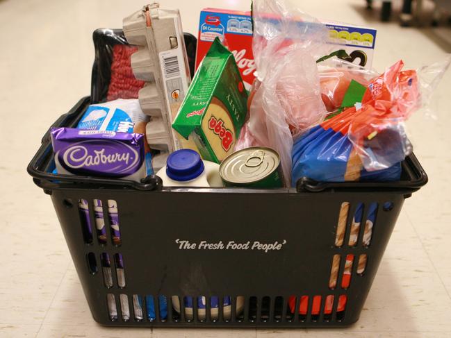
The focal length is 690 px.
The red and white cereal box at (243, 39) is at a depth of 40.6 in.
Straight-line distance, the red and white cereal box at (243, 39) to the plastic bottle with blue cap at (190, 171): 11.8 in.
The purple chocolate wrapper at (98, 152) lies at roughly 30.9 in from the camera.
